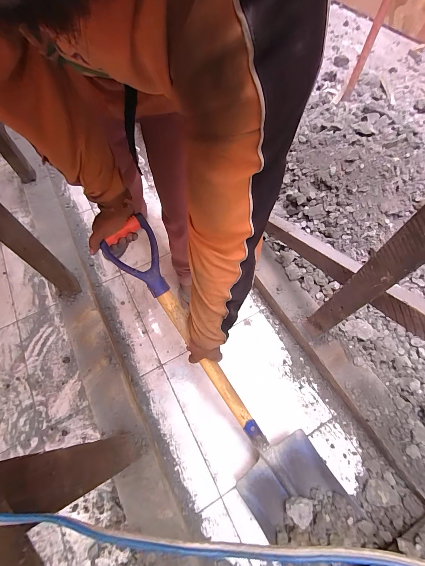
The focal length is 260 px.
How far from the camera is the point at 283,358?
2.928 feet

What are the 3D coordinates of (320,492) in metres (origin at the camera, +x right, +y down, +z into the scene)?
(0.290, 0.562, 0.689)

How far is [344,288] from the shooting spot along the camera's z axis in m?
0.571

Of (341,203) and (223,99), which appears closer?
(223,99)

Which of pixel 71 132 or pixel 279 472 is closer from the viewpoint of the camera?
pixel 71 132

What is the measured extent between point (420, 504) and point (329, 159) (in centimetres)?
106.2

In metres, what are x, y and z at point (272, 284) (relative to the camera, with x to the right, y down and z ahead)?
(0.215, 0.004, 0.927)

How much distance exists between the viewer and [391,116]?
161.3 cm

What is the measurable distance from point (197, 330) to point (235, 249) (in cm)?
20.8

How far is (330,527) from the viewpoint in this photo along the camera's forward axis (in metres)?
0.649

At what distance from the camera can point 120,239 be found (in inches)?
21.27

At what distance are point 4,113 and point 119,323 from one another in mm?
748

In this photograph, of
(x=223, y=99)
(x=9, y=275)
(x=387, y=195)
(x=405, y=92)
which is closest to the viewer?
(x=223, y=99)

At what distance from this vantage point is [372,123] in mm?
1525

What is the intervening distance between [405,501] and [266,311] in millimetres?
634

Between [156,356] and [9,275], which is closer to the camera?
[156,356]

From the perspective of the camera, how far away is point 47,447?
769 mm

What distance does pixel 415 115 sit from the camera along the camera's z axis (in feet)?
5.441

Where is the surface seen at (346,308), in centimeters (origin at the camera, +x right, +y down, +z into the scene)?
(31.5, 6.0, 60.4)

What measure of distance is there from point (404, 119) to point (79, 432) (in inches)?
92.12

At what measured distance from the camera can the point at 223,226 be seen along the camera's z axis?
0.312 meters

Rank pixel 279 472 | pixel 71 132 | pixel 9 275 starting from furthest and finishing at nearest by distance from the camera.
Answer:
pixel 9 275
pixel 279 472
pixel 71 132

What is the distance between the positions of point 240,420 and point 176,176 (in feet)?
1.971
